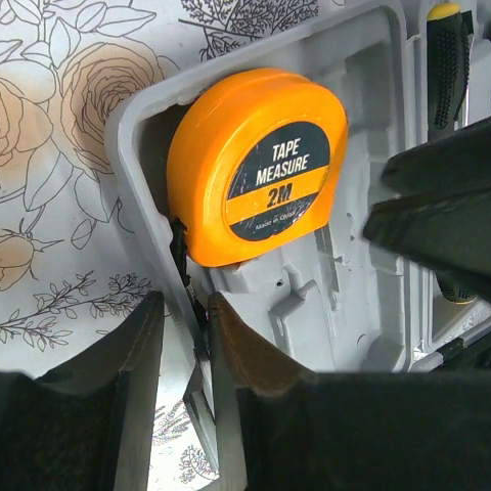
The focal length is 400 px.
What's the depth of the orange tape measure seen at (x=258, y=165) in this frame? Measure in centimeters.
Roughly 11.1 centimeters from the viewpoint.

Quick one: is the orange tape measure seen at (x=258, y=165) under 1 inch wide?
No

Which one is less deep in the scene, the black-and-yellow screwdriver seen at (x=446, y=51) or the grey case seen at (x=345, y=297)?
The black-and-yellow screwdriver is closer.

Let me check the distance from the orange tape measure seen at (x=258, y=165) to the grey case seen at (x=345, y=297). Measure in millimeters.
Around 114 millimeters.

